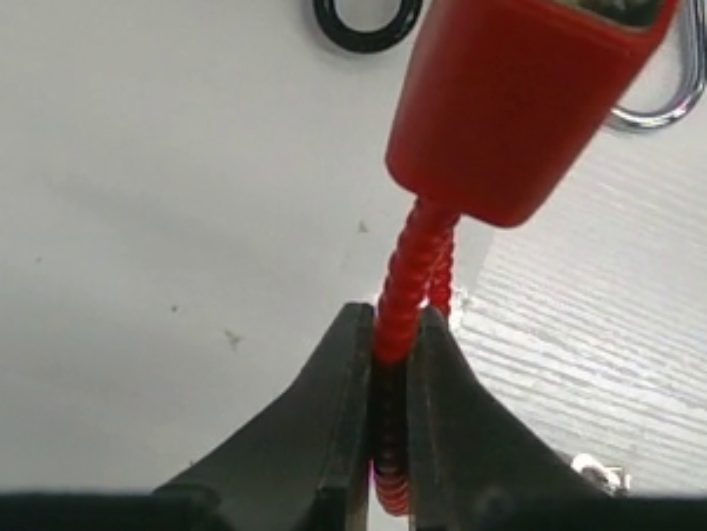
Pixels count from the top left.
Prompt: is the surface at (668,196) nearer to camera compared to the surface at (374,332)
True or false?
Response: False

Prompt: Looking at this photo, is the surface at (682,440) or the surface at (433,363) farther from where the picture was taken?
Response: The surface at (682,440)

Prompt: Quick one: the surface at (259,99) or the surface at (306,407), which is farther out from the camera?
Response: The surface at (259,99)

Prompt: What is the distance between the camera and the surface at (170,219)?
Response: About 0.335 metres

